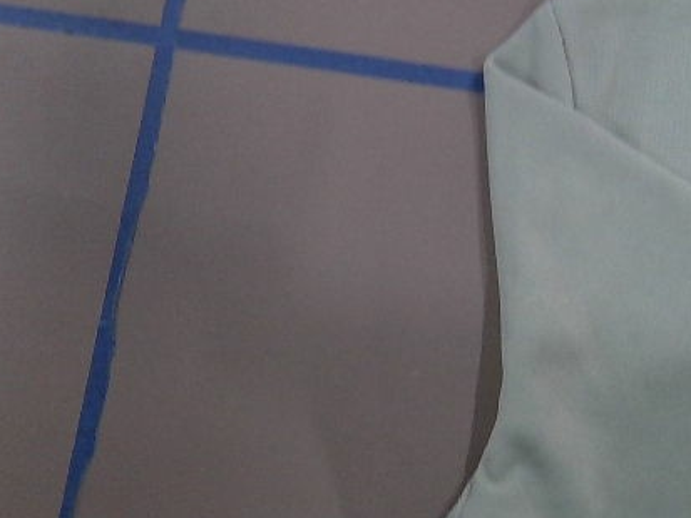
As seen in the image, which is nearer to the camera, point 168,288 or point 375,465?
point 375,465

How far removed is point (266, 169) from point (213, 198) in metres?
0.03

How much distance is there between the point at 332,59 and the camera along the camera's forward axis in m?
0.37

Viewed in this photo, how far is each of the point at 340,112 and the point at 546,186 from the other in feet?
0.33

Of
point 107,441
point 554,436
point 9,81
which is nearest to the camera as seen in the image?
point 554,436

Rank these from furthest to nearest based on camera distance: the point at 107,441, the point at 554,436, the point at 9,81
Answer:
the point at 9,81 → the point at 107,441 → the point at 554,436

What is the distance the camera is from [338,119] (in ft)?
1.21

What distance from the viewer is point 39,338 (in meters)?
0.36

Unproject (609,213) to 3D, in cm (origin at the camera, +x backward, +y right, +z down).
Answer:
(-34.6, 12.0, -2.1)

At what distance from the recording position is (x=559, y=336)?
0.34 m

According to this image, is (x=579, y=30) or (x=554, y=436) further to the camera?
(x=579, y=30)

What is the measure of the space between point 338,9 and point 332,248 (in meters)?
0.12

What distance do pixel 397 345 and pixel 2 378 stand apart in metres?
0.18

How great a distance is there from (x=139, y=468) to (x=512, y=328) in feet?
0.58

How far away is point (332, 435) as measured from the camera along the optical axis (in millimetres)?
343

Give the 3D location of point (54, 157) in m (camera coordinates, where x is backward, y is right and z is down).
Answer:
(-0.376, -0.135, -0.047)

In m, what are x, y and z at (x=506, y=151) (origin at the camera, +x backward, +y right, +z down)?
(-0.356, 0.074, -0.050)

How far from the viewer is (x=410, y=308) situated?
1.145 feet

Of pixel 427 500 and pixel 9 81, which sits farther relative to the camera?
pixel 9 81

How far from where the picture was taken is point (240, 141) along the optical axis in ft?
1.22

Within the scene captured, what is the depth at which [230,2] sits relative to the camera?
38.3 centimetres

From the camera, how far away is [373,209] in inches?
14.12

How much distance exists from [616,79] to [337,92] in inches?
5.11
